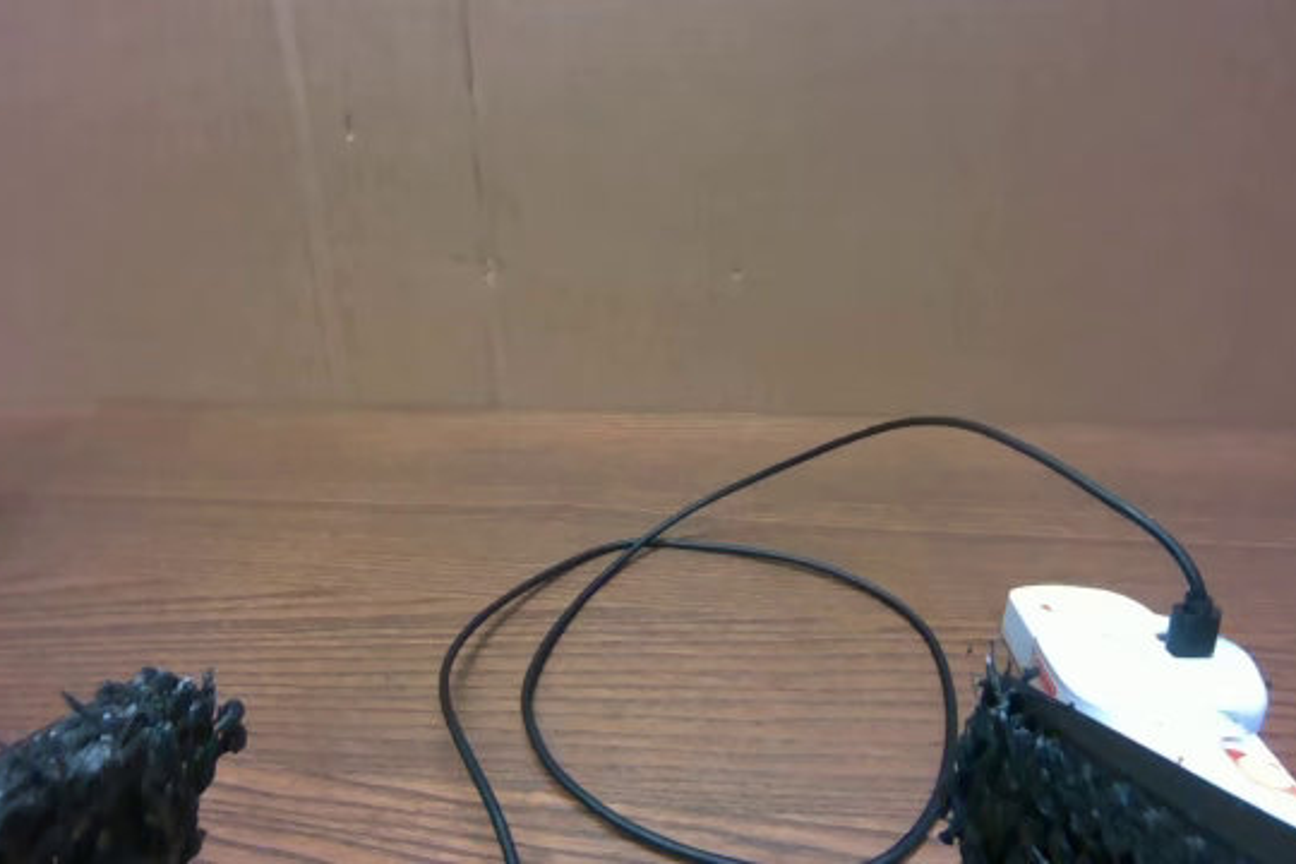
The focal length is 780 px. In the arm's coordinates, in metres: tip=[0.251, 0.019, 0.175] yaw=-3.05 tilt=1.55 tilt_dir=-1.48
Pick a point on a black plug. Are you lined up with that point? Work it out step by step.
Black plug: pixel (1196, 613)
Spot straight below the gripper: below the image
Gap right in the image ≈ 0.209 m
Gap up in the image ≈ 0.151 m
Image right, in the arm's axes = (cos(yaw), sin(yaw)) = (cos(-3.05), sin(-3.05)) = (-0.996, -0.091)
Image up, in the arm's axes = (-sin(yaw), cos(yaw)) = (0.091, -0.996)
Move = gap right × image right + gap up × image up = 0.209 × (-0.996, -0.091) + 0.151 × (0.091, -0.996) = (-0.194, -0.169) m
Goal = tip + move = (0.251, 0.019) + (-0.194, -0.169) = (0.057, -0.150) m
Length of the move = √((-0.194)² + (-0.169)²) = 0.257 m
Lined up (within 0.02 m)? 0.257 ≥ 0.02, so no
